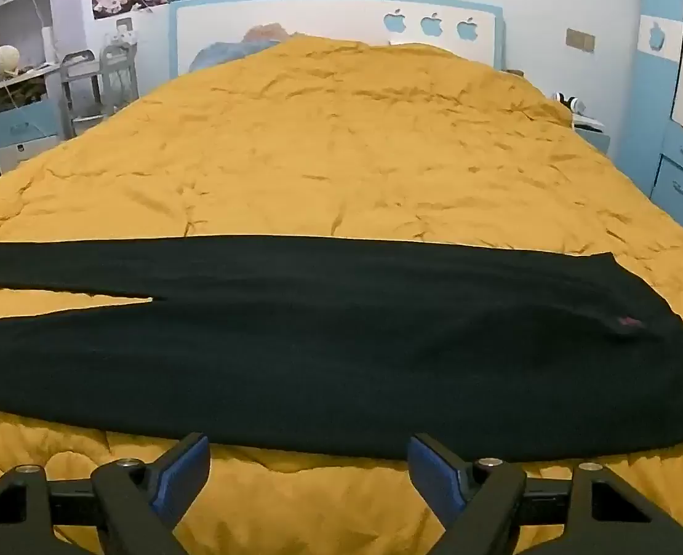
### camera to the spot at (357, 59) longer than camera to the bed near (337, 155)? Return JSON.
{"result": true}

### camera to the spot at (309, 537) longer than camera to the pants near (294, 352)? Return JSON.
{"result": false}

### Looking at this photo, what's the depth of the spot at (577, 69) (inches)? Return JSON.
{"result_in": 77.9}

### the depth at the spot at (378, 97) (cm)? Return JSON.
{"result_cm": 144.1}

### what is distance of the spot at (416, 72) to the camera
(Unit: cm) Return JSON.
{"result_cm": 154.5}

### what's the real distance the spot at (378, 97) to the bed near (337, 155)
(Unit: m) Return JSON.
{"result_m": 0.618}

